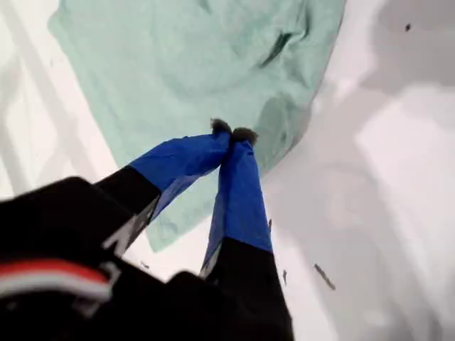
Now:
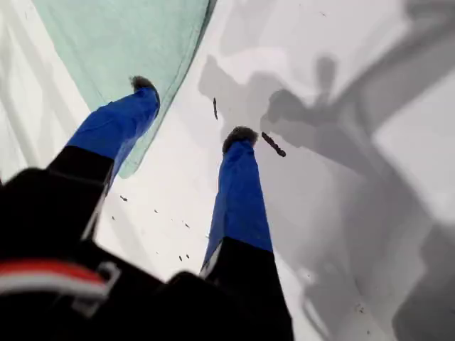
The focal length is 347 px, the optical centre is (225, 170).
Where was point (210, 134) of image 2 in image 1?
[291, 260]
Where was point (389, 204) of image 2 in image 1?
out of view
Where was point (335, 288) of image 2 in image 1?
out of view
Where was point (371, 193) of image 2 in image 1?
out of view
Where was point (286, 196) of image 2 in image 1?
[350, 330]
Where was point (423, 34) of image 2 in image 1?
out of view
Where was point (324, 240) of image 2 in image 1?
out of view
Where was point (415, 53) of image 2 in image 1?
out of view
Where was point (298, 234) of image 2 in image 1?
out of view
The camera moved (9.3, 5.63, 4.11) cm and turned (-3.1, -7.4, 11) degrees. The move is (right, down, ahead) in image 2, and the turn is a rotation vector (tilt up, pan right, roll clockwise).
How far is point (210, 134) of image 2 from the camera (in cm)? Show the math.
Same point in image 1: (291, 260)
Lens distortion: small
With the camera's turn undone = (291, 260) rotated by (3.1, 7.4, -11) degrees = (352, 224)
Parallax in x = 352 - 210 = 142 px
Pixels from centre = 352 - 225 = 127 px
Depth = (focal length × move right - pixels from centre × move ahead) / parallax = (347 × 9.3 - 127 × 4.11) / 142 = (3227.1 - 521.97) / 142 = 2705.13 / 142 = 19.1 cm
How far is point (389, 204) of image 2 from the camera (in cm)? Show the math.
Same point in image 1: out of view, so can't triangulate
Estimated depth ≈ 13.5 cm
